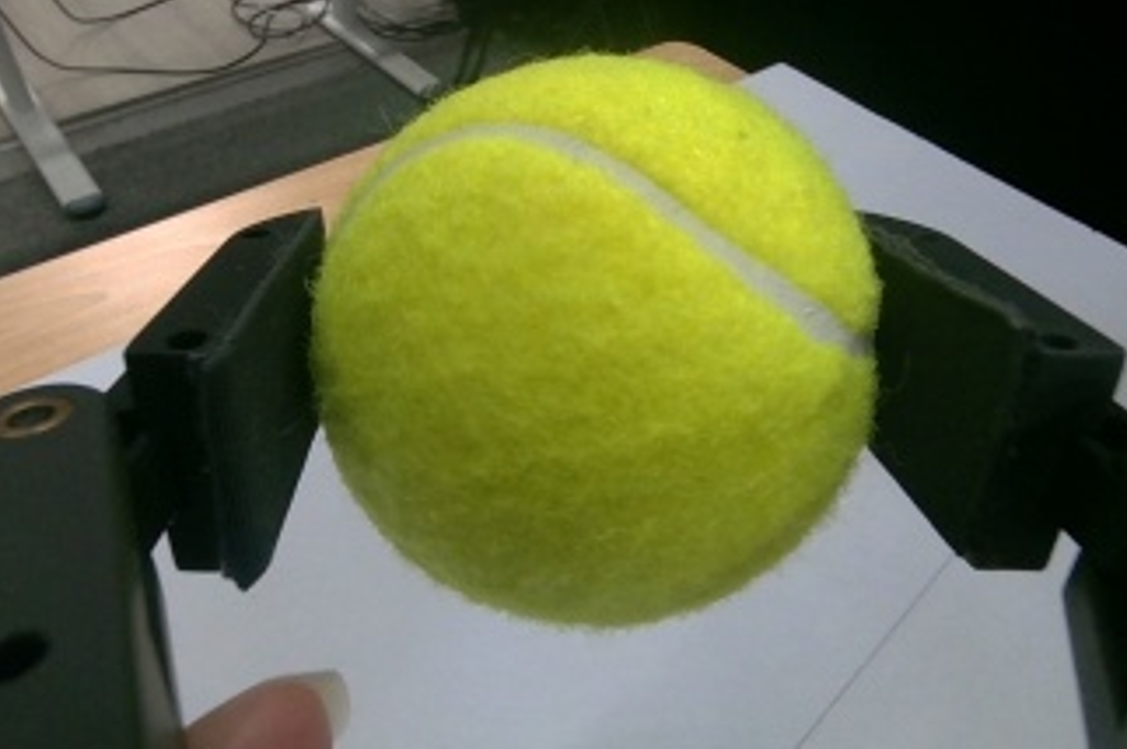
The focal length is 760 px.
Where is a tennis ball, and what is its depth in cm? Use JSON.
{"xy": [596, 285], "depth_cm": 7.7}
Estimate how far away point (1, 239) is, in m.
1.36
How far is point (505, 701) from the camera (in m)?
0.25
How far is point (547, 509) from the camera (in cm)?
8.3
